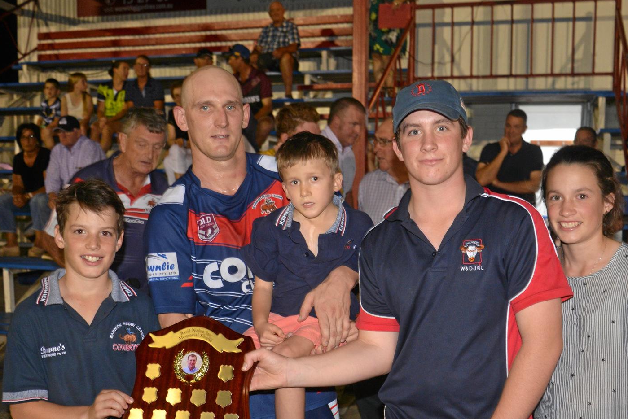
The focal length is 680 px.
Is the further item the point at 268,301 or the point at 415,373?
the point at 268,301

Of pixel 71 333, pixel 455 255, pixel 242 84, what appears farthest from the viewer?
pixel 242 84

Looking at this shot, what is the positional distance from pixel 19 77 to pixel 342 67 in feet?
25.5

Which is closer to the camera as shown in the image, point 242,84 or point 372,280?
point 372,280

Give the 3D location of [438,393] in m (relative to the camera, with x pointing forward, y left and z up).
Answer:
(2.03, -0.38, -0.56)

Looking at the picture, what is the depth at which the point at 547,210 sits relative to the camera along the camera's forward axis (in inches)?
93.6

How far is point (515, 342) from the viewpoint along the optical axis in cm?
201

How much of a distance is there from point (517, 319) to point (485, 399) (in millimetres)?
264

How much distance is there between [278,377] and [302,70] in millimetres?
11252

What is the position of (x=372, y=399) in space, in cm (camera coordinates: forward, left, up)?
(466, -41, -133)

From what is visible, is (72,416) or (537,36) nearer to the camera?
(72,416)

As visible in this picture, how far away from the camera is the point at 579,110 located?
11.9 m

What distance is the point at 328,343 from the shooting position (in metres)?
2.39

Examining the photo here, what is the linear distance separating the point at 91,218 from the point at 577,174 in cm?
173

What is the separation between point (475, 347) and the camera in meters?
1.99

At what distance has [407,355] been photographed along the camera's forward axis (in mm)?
2083

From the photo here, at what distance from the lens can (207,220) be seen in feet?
9.13

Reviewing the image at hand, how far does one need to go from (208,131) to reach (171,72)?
536 inches

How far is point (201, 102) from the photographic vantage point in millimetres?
2758

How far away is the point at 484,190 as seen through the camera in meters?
2.17

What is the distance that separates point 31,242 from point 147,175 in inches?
243

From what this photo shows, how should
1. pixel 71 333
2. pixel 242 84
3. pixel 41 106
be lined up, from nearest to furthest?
pixel 71 333
pixel 242 84
pixel 41 106

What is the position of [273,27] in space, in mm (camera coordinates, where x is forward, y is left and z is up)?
(12384, 696, 3165)
